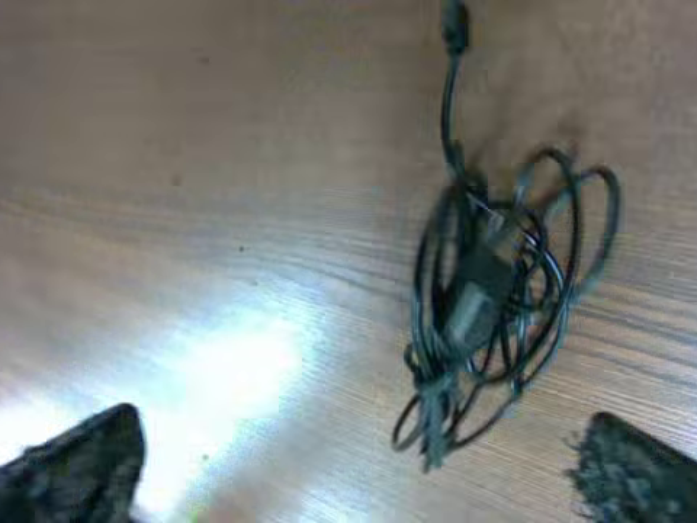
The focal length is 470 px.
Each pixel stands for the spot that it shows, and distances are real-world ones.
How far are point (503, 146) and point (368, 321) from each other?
12.5 centimetres

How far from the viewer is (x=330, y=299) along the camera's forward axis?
0.292 metres

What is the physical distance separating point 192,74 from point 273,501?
12.41 inches

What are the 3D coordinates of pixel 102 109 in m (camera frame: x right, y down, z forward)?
(-0.194, -0.120, 0.377)

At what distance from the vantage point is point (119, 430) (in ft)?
0.286

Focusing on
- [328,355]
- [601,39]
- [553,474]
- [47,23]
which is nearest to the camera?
[601,39]

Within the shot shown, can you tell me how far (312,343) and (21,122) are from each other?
36.5 cm

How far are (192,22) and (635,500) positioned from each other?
1.103 ft

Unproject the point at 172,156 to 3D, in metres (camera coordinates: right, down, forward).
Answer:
(-0.127, -0.076, 0.344)

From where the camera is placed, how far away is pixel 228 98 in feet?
0.994

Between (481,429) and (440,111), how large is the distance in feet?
0.556

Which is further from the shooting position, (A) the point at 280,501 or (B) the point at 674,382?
(A) the point at 280,501

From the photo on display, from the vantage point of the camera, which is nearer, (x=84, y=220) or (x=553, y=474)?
(x=553, y=474)

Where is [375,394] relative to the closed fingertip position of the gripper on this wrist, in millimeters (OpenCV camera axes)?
(13, 47, 193)

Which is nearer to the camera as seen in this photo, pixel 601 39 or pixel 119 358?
pixel 601 39

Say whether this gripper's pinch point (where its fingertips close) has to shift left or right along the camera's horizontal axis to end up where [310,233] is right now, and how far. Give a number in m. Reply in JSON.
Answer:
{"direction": "left", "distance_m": 0.027}

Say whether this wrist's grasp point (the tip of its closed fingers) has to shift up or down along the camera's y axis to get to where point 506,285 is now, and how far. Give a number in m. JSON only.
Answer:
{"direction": "up", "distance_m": 0.023}

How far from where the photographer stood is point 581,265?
20.9 centimetres

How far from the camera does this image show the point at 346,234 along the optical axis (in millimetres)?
275

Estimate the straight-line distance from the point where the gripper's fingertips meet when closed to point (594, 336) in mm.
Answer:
161

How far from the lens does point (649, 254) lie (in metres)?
0.193

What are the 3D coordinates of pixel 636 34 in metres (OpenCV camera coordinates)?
(0.114, -0.090, 0.181)

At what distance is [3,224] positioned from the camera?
0.512m

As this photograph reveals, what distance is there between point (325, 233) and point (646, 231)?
0.166 meters

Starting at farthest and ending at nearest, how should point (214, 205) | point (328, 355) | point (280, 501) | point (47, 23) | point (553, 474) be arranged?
point (47, 23) > point (280, 501) > point (214, 205) > point (328, 355) > point (553, 474)

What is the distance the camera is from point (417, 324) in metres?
0.254

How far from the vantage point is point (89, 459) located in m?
0.078
